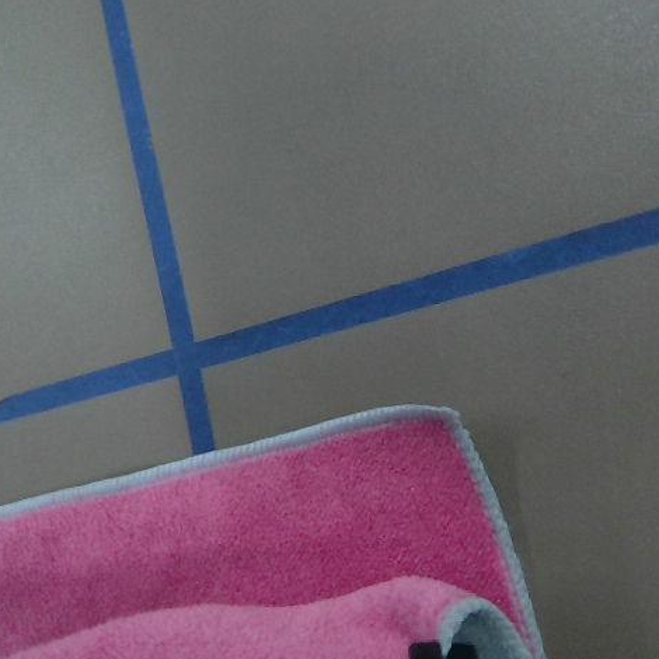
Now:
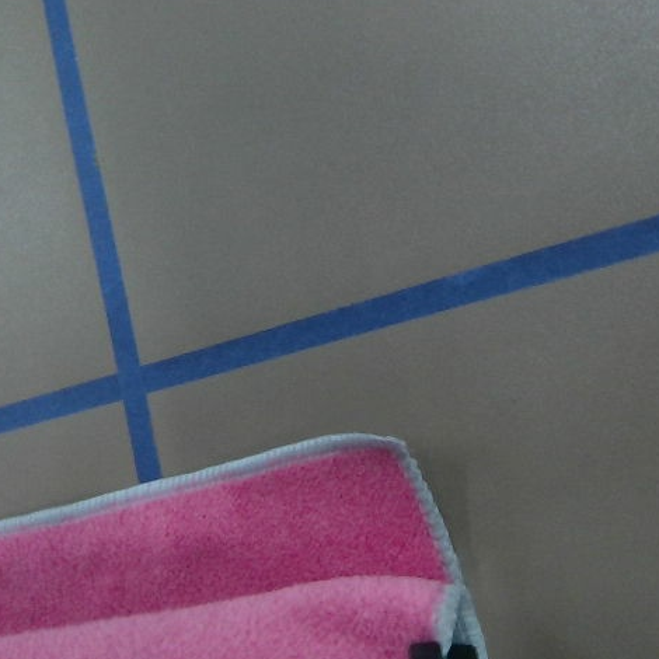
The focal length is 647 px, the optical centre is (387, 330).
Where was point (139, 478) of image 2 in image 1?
[194, 450]
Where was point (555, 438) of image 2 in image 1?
[604, 410]
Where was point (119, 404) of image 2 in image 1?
[174, 379]
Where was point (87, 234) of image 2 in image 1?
[143, 215]
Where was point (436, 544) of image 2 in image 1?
[487, 513]
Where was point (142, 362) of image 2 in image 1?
[197, 338]
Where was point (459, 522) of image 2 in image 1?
[508, 491]
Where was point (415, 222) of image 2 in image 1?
[467, 201]
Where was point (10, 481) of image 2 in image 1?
[67, 454]
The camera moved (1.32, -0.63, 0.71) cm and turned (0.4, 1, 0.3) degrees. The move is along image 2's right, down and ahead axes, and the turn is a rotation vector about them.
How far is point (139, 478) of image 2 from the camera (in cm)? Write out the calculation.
Match in image 1: (194, 450)
Lens distortion: small
Without the rotation = (194, 450) rotated by (-0.4, -1, -0.3) degrees = (182, 456)
Parallax in x = 182 − 139 = 43 px
Pixels from centre = 182 − 387 = -205 px
Depth = (focal length × move right − pixels from centre × move ahead) ÷ parallax = (647 × 1.32 − (-205) × 0.71) ÷ 43 = (854.04 − (-145.55)) ÷ 43 = 999.59 ÷ 43 = 23.2 cm
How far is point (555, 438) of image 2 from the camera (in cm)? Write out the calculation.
Match in image 1: (604, 410)
Lens distortion: small
Without the rotation = (604, 410) rotated by (-0.4, -1, -0.3) degrees = (592, 413)
Parallax in x = 592 − 555 = 37 px
Pixels from centre = 592 − 387 = 205 px
Depth = (focal length × move right − pixels from centre × move ahead) ÷ parallax = (647 × 1.32 − 205 × 0.71) ÷ 37 = (854.04 − 145.55) ÷ 37 = 708.49 ÷ 37 = 19.1 cm
